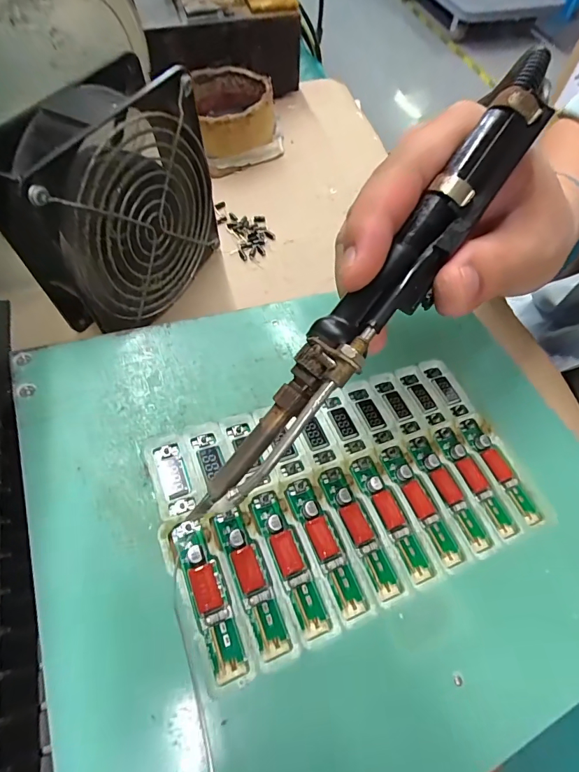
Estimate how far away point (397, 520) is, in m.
0.178
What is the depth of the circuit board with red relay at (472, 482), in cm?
20.0
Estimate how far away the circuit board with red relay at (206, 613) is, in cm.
15.4
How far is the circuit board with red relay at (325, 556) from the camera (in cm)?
17.1
